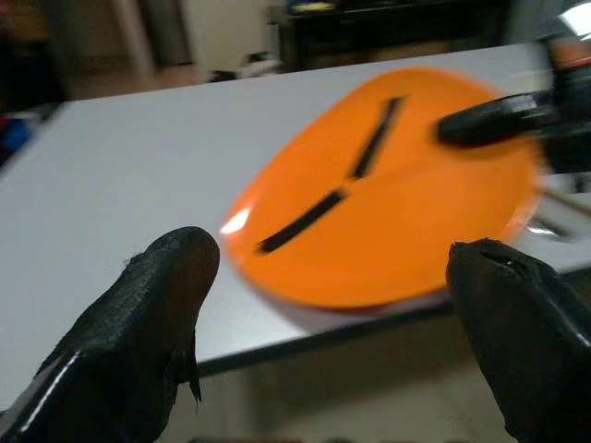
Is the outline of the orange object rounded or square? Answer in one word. Rounded
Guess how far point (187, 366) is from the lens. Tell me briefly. Maybe 78 millimetres.
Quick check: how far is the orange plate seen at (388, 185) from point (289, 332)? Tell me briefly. roughly 129 millimetres
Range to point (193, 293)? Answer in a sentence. I'd estimate 84 millimetres.
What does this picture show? Two dark gripper fingers are in front of a white table holding a bent orange plate with black strips on it, with another dark gripper-like object at the right.
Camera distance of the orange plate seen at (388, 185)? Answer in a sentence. I'd estimate 279 millimetres.
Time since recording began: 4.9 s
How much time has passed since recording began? 4.9 seconds have passed since recording began.
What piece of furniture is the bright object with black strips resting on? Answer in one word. Table
